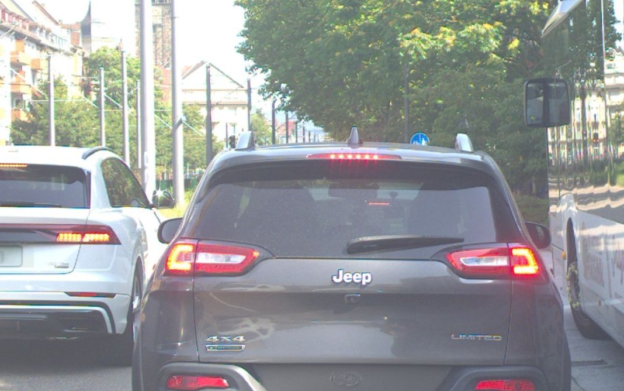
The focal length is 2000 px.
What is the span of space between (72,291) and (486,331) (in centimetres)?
687

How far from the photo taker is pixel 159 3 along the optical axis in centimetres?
4673

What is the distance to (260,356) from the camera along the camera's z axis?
7.85m

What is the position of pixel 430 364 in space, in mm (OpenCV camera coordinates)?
(465, 658, 7831)

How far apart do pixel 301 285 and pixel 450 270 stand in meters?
0.59

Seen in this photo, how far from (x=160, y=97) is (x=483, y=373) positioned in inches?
1544

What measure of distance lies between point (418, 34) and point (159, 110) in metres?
21.3

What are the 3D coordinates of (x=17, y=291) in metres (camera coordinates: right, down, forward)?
(-2.08, 0.68, 14.26)

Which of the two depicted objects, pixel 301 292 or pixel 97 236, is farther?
pixel 97 236

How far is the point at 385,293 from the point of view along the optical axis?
7.81 metres

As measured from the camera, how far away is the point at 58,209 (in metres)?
14.5

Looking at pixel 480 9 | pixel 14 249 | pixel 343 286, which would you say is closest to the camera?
pixel 343 286

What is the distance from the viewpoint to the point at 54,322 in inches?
565

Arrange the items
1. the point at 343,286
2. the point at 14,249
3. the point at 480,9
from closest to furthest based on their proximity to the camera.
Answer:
the point at 343,286 < the point at 14,249 < the point at 480,9

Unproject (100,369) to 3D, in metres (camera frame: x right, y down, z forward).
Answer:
(-1.57, 1.29, 14.94)

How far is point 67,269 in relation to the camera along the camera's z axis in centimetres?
1431

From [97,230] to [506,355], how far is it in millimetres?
7021

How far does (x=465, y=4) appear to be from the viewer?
6932cm

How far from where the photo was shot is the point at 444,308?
782 centimetres

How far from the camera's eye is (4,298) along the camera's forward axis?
1425 cm

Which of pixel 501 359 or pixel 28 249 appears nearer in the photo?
pixel 501 359

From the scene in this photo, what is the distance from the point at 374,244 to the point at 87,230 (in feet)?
22.3

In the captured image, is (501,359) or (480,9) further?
(480,9)
